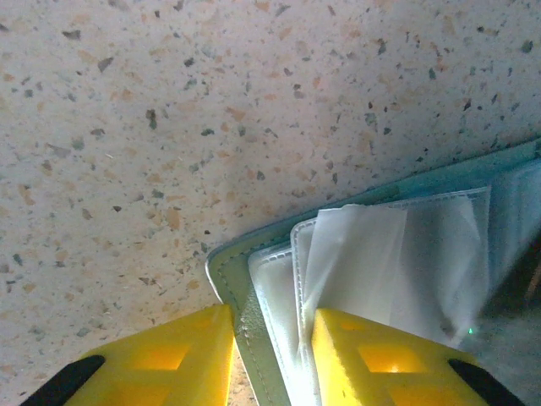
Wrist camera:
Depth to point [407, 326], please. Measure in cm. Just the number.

10.0

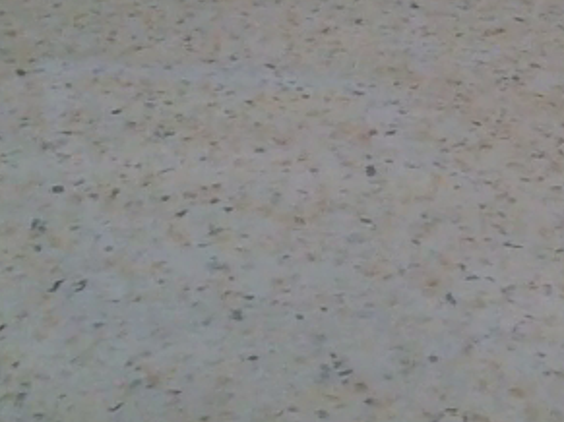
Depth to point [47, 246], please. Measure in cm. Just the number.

23.6

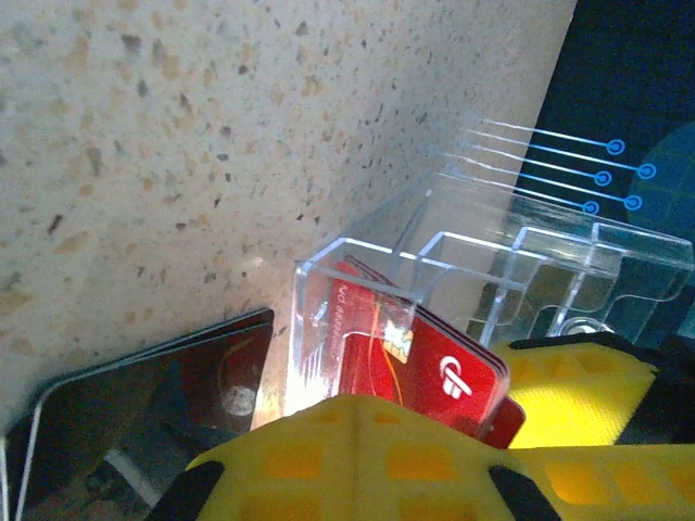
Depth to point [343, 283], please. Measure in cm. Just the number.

10.1

